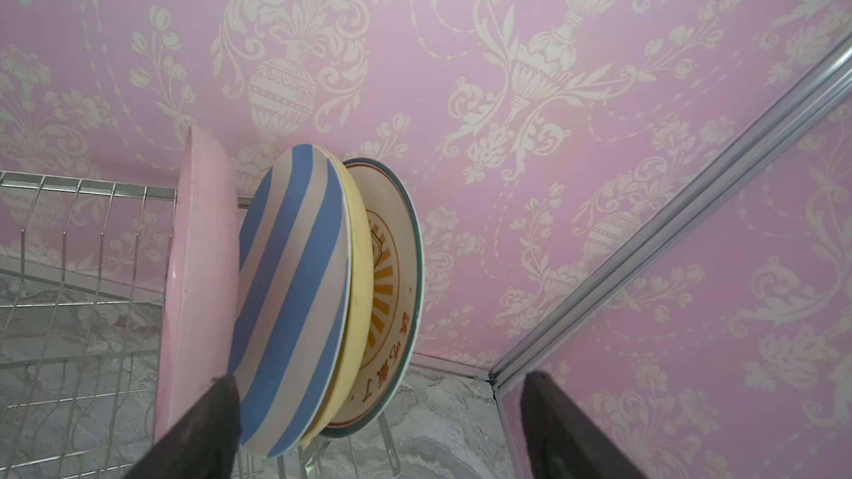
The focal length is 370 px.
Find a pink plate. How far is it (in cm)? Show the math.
Pixel: (203, 263)
Opposite edges: (167, 283), (237, 289)
Span in the image = sqrt((237 - 167)**2 + (289 - 283)**2) = 70 px
Physical span ~ 3.2 cm
Depth = focal length * physical span / span in the image = 370 * 3.2 / 70 = 16.9 cm
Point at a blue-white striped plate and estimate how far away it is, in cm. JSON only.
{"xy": [294, 272], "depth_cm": 26.5}
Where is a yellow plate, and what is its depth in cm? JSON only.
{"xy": [356, 329], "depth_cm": 20.3}
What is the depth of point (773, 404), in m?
0.433
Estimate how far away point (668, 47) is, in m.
0.444
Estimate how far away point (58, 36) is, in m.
0.407
